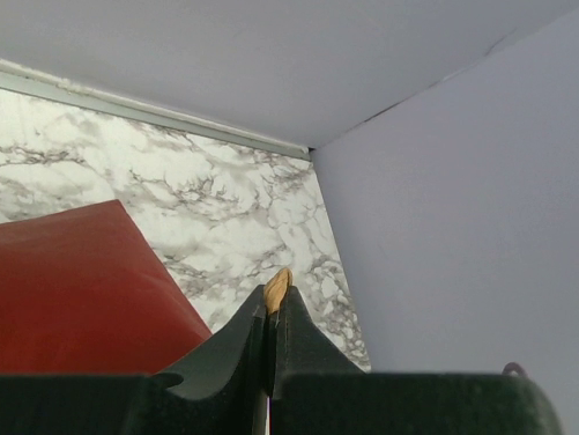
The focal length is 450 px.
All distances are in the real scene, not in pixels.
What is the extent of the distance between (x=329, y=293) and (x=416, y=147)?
330mm

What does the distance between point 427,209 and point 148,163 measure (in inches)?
20.56

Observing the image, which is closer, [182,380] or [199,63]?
[182,380]

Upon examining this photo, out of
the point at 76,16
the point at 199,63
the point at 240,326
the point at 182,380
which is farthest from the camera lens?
the point at 199,63

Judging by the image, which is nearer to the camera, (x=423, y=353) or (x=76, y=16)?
(x=76, y=16)

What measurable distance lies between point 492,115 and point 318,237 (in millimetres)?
387

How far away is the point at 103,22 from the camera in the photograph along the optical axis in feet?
1.668

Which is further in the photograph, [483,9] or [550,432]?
[483,9]

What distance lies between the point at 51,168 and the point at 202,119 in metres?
0.289

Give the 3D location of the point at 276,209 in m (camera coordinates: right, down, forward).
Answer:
(-0.022, -0.013, 0.819)

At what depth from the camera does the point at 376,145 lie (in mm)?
941

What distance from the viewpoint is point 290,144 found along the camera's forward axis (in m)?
0.945

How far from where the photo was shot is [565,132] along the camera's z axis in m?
0.733

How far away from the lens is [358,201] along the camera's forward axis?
96.0 centimetres

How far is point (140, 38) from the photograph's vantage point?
547 mm

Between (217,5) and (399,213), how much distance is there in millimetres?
536

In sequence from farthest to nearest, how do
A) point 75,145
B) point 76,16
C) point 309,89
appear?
point 309,89 → point 75,145 → point 76,16

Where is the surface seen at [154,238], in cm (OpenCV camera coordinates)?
(-17.4, 2.8, 58.7)

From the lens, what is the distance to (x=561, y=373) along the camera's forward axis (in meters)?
0.719

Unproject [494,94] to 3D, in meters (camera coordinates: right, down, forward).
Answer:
(0.364, -0.218, 0.804)

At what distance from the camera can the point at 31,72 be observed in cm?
53.8

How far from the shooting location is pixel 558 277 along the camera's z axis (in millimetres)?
729

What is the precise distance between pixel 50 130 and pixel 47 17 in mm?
119
